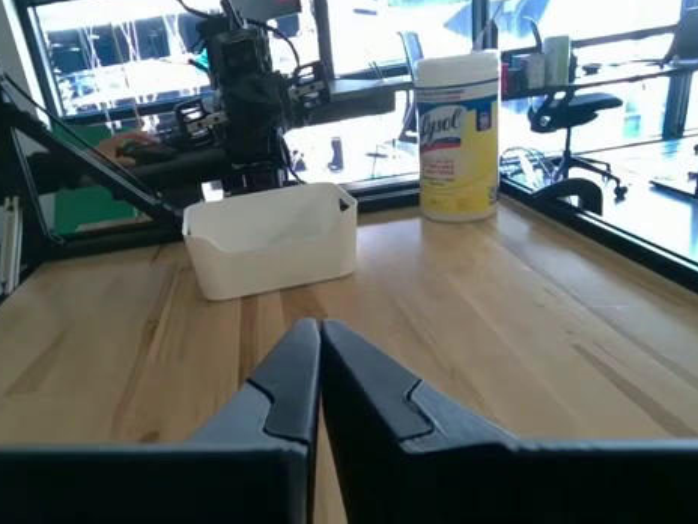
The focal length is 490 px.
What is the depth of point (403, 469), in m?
0.06
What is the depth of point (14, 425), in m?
0.39
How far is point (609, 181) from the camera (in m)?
3.24
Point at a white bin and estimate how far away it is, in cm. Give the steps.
Pixel: (253, 262)
Edge pixels: (190, 255), (356, 223)
Span in the image = √((356 − 190)² + (255 − 223)²) = 169 px
Physical span ≈ 18.3 cm
Distance = focal length × physical span / span in the image = 490 × 18.3 / 169 = 53.1 cm
